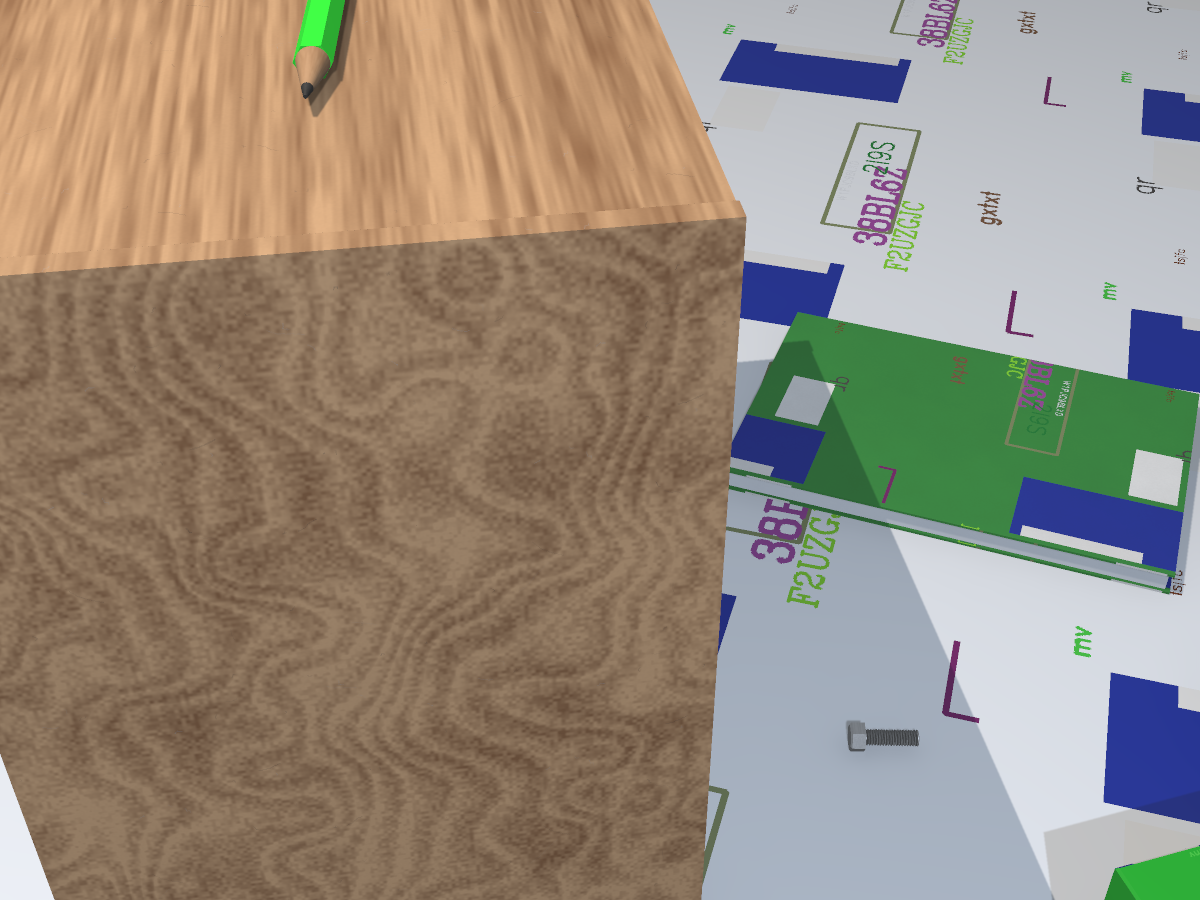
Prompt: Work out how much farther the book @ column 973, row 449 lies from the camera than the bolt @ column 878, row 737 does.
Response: ~0.121 m

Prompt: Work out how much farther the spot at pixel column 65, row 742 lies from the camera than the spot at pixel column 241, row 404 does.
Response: ~0.055 m

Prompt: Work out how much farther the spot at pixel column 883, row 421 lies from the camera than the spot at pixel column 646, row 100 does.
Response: ~0.330 m

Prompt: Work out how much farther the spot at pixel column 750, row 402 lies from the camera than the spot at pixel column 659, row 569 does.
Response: ~0.341 m

